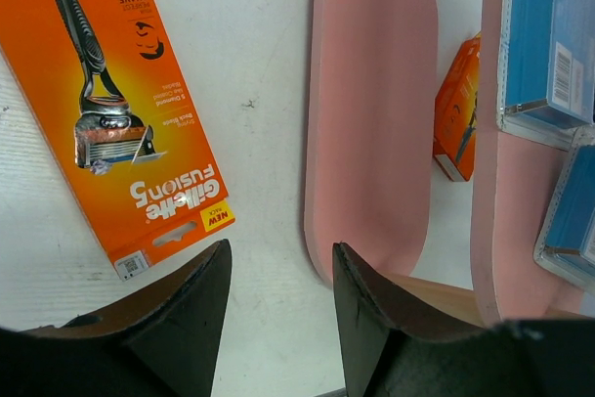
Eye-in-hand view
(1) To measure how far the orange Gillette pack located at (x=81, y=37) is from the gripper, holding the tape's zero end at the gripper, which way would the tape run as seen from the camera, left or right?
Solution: left
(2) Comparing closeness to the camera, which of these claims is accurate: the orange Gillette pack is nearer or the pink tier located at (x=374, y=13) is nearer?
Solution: the orange Gillette pack is nearer
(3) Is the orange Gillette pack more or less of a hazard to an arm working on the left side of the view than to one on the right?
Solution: more
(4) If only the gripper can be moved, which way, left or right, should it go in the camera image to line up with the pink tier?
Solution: right
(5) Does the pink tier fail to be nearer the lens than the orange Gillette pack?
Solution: yes
